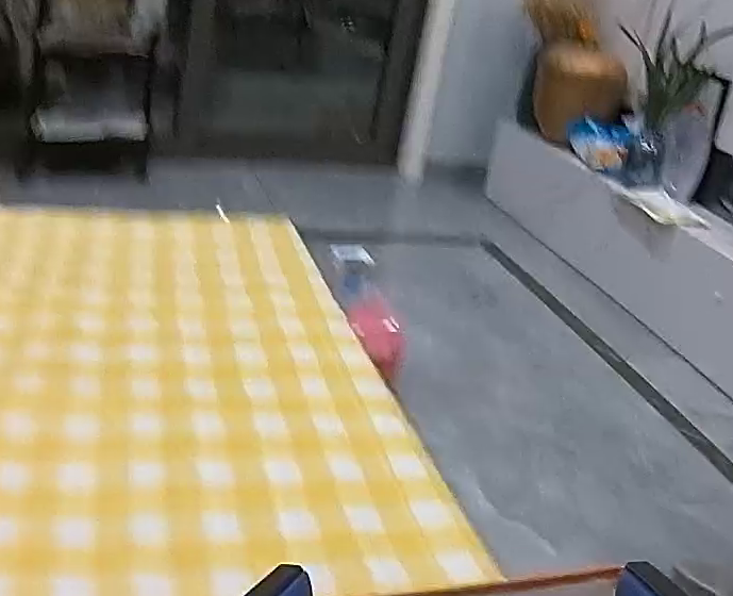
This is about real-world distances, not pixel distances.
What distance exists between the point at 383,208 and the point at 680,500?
5.062 feet

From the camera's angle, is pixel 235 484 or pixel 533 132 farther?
pixel 533 132

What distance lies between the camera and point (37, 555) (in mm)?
484

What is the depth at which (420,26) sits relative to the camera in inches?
111.91

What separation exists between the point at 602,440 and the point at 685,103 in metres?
1.14

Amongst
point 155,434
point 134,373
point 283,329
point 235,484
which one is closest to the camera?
point 235,484

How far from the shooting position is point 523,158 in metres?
2.62

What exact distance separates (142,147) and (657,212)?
160.3 centimetres

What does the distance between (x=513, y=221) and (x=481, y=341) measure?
0.95 m

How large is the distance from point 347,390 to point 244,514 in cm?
20.6

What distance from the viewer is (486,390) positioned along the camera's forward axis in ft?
5.24

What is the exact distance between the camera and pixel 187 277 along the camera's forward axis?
917 mm

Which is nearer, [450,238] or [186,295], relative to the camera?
[186,295]

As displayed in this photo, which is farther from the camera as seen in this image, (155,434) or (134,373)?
(134,373)

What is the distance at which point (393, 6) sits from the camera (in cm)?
285.8

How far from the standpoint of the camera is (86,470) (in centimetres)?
57.3

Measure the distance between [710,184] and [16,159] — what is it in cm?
219.6

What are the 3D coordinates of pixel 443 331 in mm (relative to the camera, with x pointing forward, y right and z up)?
(1818, 175, -77)

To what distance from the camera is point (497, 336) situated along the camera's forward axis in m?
1.84

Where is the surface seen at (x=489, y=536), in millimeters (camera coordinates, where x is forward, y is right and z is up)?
(1173, 187, -366)

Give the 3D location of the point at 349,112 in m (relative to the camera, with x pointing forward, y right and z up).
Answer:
(3.016, -0.075, 0.716)

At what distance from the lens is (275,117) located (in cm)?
296.0

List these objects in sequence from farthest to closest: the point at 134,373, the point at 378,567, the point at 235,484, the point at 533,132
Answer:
the point at 533,132, the point at 134,373, the point at 235,484, the point at 378,567
